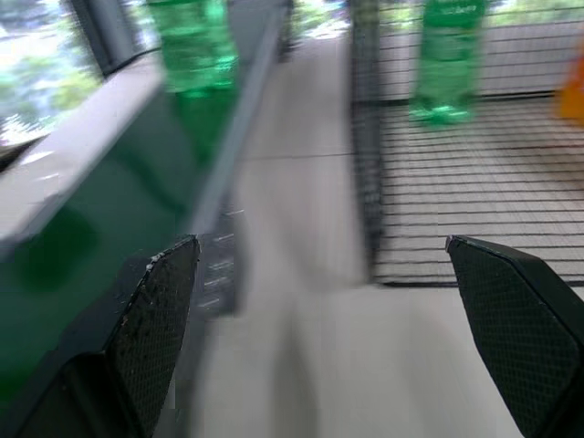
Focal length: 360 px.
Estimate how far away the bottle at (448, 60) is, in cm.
32.3
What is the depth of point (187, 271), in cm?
9.4
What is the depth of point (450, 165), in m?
0.315
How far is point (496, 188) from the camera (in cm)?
28.4
